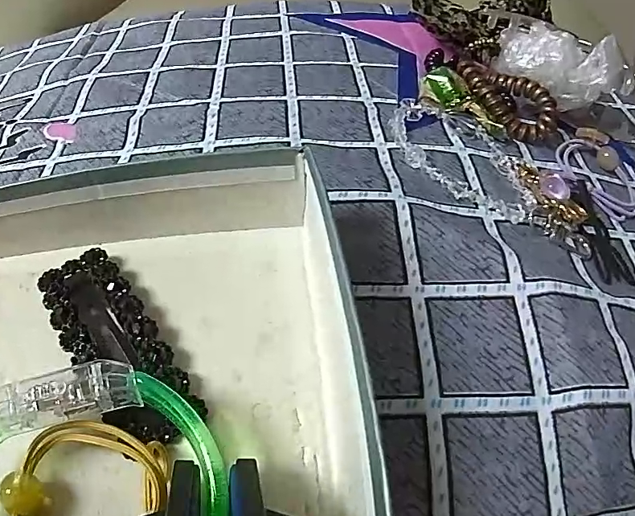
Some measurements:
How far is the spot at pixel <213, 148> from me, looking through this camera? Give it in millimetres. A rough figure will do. Approximately 220 millimeters.
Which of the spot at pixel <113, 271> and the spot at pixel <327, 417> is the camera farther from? The spot at pixel <113, 271>.
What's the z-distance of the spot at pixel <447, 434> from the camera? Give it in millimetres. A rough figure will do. Approximately 136 millimeters.
